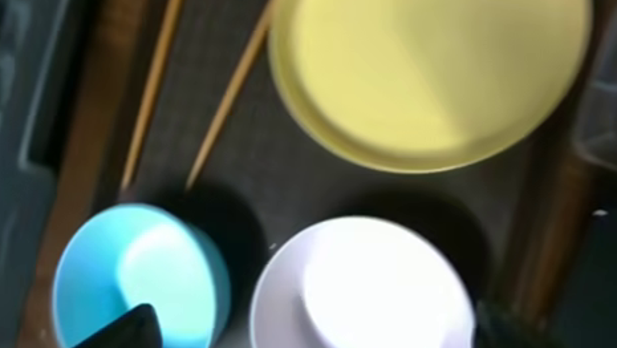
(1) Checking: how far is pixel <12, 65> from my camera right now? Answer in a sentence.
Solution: It's roughly 30.0 centimetres from the lens.
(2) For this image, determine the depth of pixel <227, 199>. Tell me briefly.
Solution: About 30.2 centimetres.
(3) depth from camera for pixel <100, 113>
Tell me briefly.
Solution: Roughly 34.2 centimetres.
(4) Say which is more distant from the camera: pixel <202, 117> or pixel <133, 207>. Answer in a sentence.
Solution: The more distant is pixel <202, 117>.
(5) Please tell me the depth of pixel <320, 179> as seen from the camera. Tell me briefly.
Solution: Around 28.5 centimetres.
